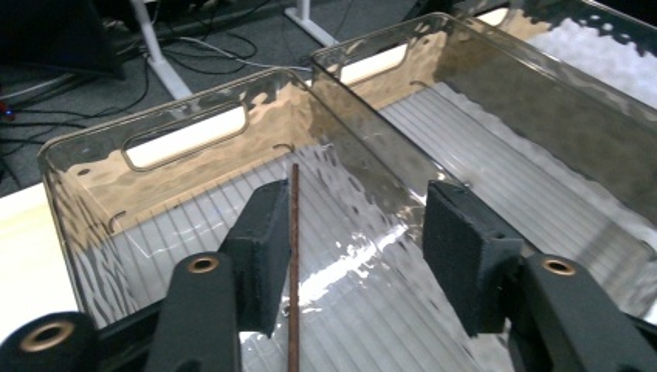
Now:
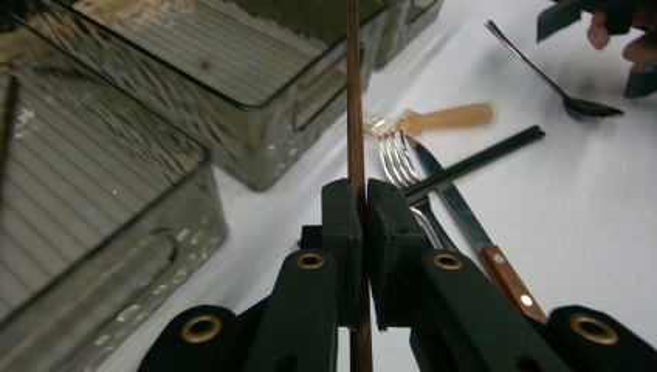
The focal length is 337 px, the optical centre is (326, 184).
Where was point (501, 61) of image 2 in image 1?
out of view
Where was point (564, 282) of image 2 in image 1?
out of view
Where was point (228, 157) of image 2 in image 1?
hidden
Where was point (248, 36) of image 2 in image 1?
[506, 154]
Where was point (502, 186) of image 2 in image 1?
out of view
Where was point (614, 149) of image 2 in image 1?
out of view
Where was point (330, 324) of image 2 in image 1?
on the gripper
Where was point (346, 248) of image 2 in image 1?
on the gripper
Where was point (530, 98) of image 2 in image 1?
out of view
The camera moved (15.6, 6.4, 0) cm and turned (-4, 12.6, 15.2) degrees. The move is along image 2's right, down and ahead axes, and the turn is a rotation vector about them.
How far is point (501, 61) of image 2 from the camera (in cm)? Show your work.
Same point in image 1: out of view, so can't triangulate
Depth: about 35.1 cm
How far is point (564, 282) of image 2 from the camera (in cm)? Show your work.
Same point in image 1: out of view, so can't triangulate
Depth: about 21.2 cm
